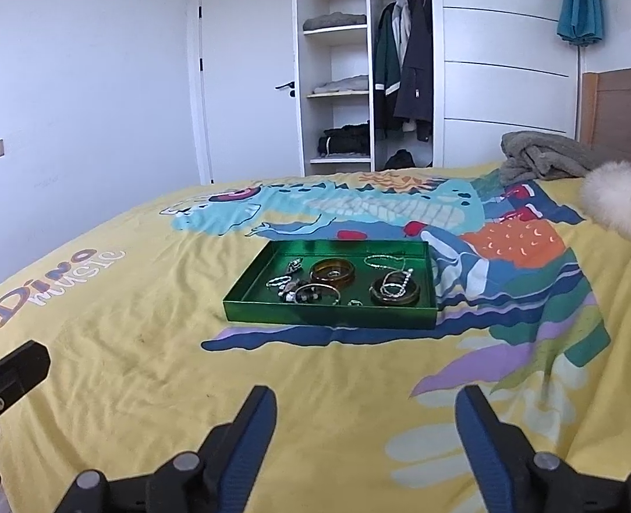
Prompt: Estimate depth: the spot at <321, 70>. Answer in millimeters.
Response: 2016mm.

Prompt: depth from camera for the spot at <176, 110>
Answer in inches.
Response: 98.1in.

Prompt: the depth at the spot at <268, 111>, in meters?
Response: 2.463m.

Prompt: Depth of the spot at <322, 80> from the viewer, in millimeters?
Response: 2043mm.

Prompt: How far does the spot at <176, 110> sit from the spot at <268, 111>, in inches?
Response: 29.5in.

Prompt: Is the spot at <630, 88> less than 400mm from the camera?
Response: Nope.

